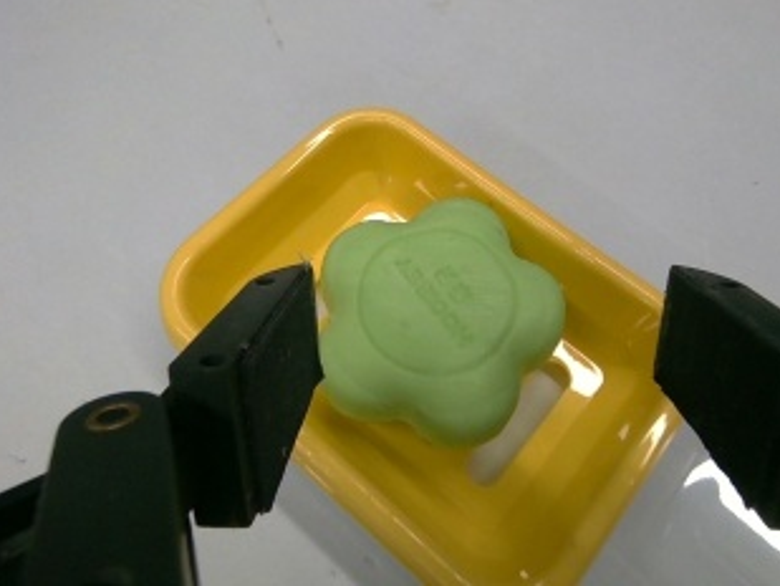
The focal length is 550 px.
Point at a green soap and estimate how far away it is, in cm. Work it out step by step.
Pixel: (445, 322)
Edge pixels: (437, 445), (446, 200)
Span in pixels = sqrt((446 - 437)^2 + (445 - 200)^2) = 245 px
Actual span ≈ 6.3 cm
Depth = focal length * actual span / span in pixels = 550 * 6.3 / 245 = 14.1 cm
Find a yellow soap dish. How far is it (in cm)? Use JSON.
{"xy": [220, 241], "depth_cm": 15.1}
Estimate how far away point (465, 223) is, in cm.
14.3
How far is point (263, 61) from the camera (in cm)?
22.2
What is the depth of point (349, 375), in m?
0.13
